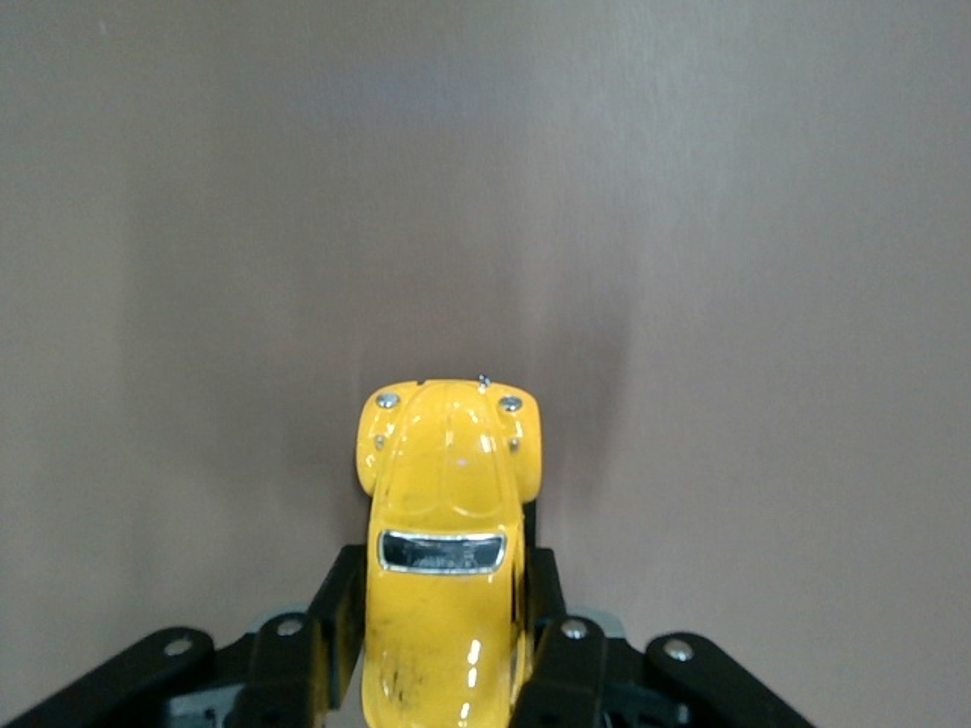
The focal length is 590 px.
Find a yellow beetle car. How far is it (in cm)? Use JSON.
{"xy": [449, 448], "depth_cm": 13.6}
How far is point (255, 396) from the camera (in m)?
0.165
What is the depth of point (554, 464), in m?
0.166
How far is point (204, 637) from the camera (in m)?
0.113
